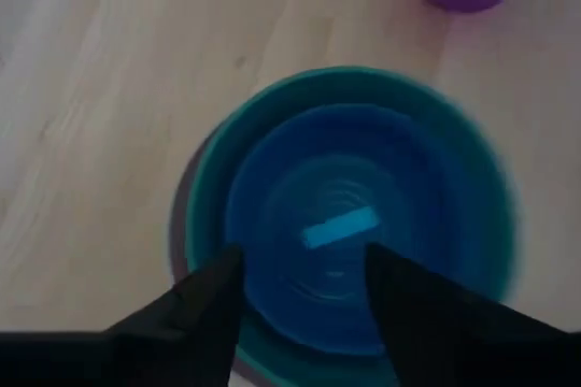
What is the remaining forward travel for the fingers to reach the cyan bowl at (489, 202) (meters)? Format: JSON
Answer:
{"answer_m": 0.059}
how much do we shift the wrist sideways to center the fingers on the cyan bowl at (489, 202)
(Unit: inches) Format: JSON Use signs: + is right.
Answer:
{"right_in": 3.6}
